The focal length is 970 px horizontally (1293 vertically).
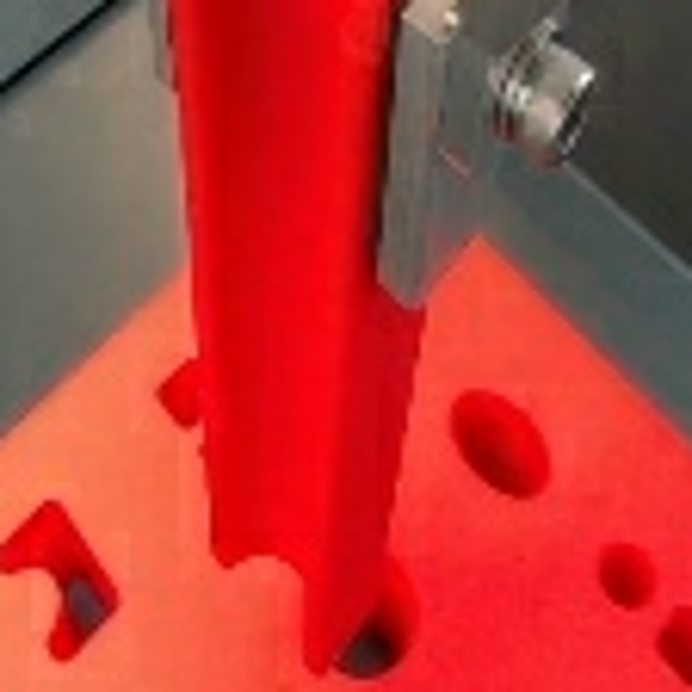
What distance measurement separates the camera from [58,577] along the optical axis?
1.115ft

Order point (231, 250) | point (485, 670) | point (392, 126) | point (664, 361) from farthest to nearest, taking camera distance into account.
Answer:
point (664, 361), point (485, 670), point (231, 250), point (392, 126)

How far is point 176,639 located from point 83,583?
0.182 ft

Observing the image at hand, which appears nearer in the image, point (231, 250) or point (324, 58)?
point (324, 58)

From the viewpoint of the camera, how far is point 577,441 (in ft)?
1.12

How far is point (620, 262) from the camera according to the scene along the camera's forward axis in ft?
1.44

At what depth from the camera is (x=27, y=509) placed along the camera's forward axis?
323 millimetres

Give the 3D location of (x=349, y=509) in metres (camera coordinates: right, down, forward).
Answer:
(0.000, 0.023, 0.185)

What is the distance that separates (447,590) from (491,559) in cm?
1.7

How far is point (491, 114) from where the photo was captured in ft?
0.36

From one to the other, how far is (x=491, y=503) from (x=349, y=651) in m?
0.07

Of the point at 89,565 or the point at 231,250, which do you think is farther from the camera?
the point at 89,565

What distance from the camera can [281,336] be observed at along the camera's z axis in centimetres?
16.6

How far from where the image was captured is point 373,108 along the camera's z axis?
0.391ft

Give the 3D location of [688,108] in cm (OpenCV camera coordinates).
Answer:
(14.0, -7.3, 40.8)

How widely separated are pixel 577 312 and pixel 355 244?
1.008ft

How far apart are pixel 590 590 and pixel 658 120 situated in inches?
6.85

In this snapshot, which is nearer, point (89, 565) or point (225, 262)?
point (225, 262)

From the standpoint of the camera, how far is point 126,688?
0.976 ft

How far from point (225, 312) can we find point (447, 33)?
0.234ft

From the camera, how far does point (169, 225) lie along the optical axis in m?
0.44

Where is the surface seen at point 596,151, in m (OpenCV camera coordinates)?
(0.113, -0.067, 0.450)

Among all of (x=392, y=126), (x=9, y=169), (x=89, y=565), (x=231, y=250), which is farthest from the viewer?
(x=9, y=169)
